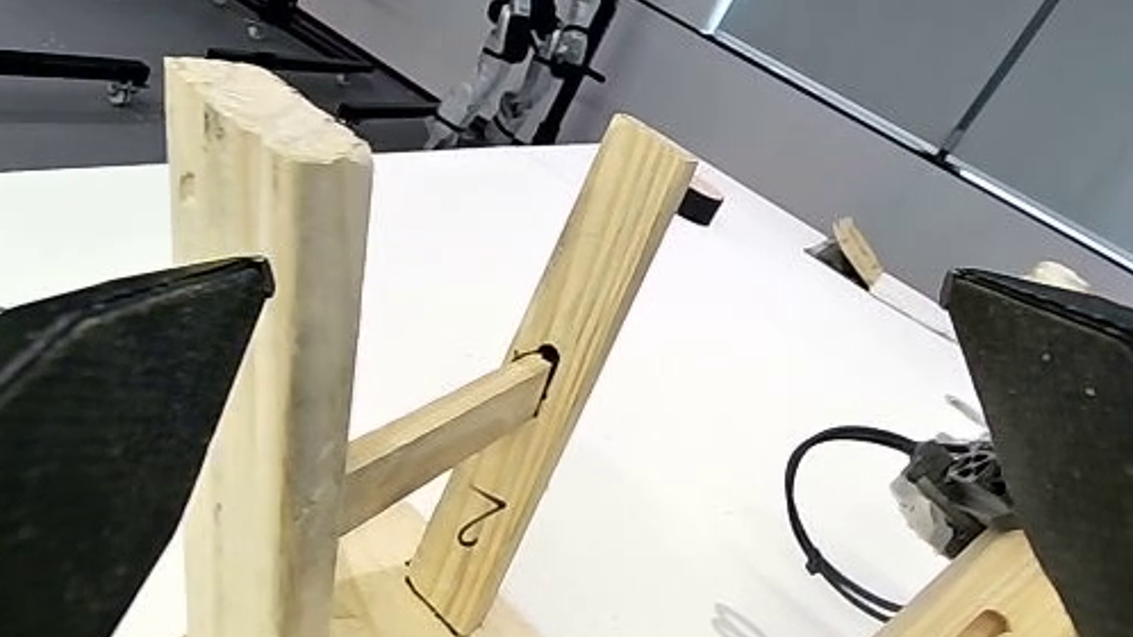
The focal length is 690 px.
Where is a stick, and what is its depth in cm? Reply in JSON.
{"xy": [640, 174], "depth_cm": 23.3}
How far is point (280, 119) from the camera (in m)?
0.100
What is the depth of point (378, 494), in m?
0.167
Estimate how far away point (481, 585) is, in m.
0.261
